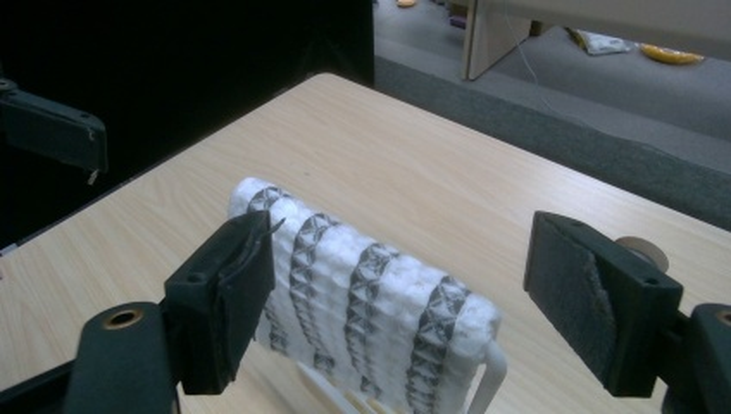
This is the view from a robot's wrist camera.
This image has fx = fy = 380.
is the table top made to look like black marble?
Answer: no, it's light wood grain
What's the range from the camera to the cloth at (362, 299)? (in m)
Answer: roughly 0.155 m
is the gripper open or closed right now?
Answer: it's open, with a wide gap between the two fingers.
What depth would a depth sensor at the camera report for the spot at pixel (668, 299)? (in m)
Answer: roughly 0.064 m
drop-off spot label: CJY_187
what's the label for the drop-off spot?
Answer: CJY_187
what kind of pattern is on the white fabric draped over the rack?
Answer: it has dark grey stripes made of repeating geometric shapes.
